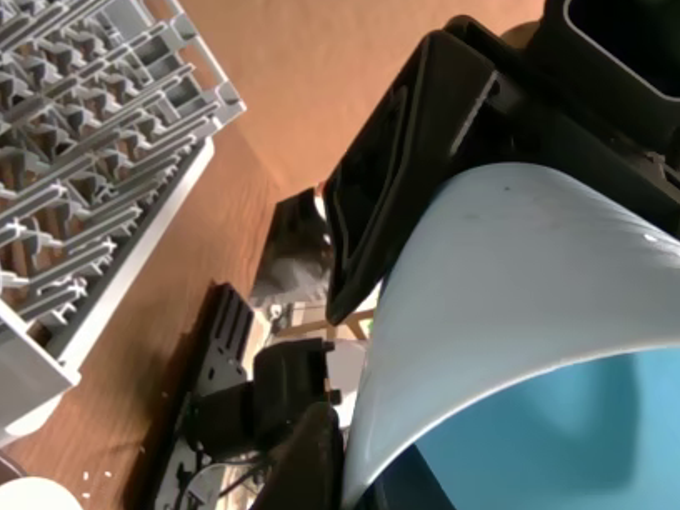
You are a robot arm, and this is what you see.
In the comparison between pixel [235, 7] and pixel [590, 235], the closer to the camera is pixel [590, 235].
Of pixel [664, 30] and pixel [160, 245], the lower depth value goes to pixel [664, 30].
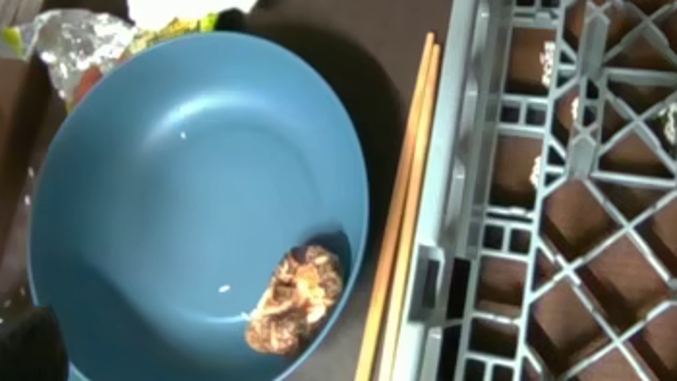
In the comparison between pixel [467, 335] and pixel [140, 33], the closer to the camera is pixel [467, 335].
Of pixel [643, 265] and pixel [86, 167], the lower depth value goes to pixel [643, 265].
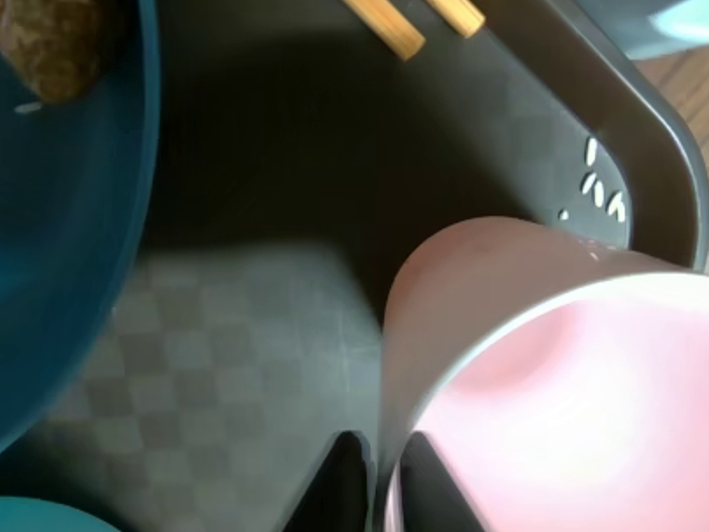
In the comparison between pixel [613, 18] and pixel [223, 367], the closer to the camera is pixel [613, 18].
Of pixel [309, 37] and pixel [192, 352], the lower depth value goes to pixel [309, 37].
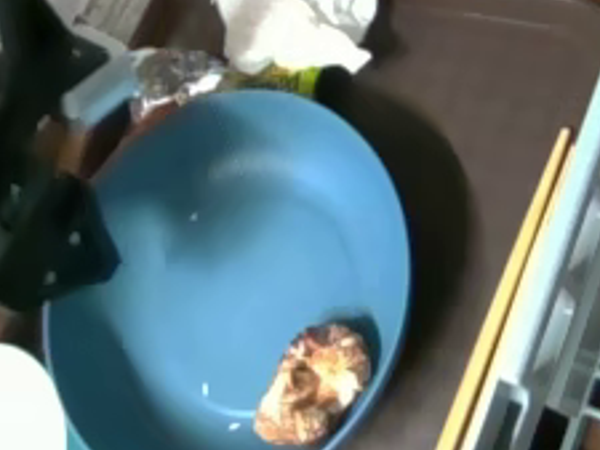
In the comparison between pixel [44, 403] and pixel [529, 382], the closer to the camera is pixel [529, 382].
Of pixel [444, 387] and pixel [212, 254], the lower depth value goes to pixel [444, 387].
